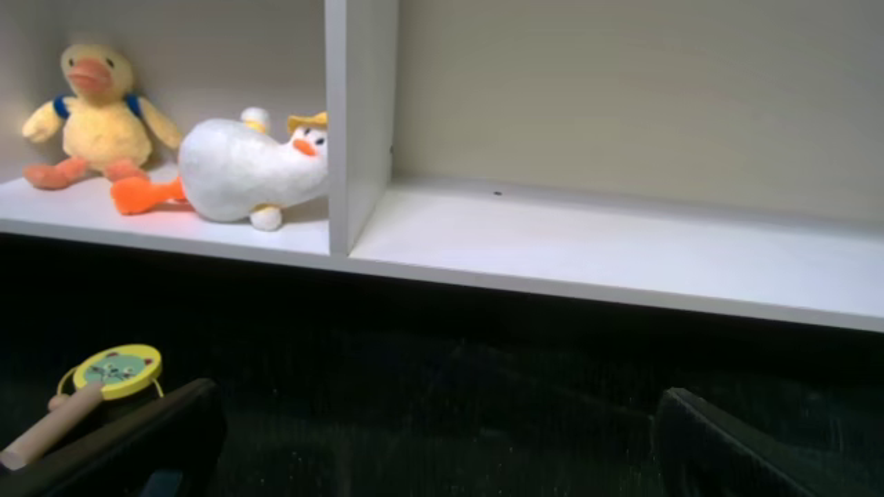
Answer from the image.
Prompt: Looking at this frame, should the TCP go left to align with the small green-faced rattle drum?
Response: yep

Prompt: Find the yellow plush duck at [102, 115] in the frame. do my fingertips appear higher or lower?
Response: lower

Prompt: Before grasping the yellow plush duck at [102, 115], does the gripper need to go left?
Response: yep

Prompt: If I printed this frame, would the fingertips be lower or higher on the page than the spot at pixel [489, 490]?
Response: higher

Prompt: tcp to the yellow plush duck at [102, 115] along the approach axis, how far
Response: ~29.7 centimeters

